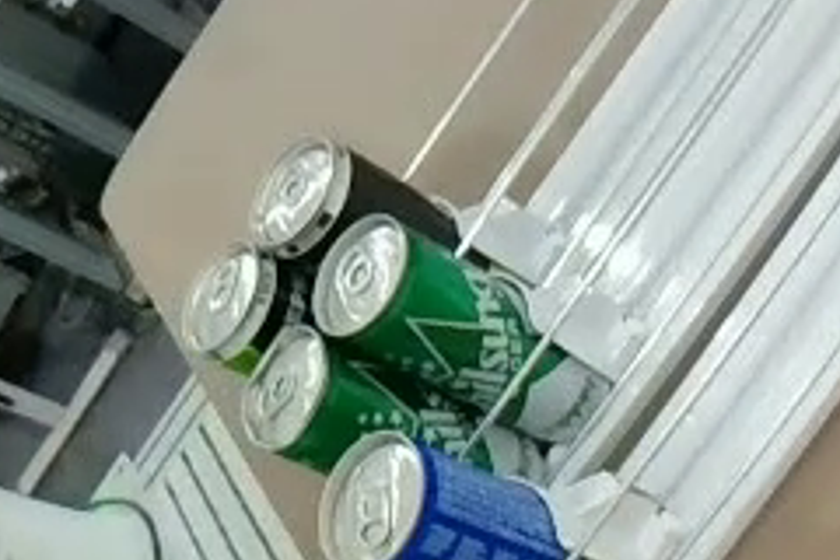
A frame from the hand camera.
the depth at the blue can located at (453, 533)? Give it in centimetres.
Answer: about 42.7 cm
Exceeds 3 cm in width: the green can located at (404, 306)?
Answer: yep
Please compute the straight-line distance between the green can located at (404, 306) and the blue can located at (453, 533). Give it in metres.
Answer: about 0.094 m
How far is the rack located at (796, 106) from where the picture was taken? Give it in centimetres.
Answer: about 52.6 cm
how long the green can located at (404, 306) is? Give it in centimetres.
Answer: about 13.4 cm
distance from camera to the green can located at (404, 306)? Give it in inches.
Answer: about 18.7 in
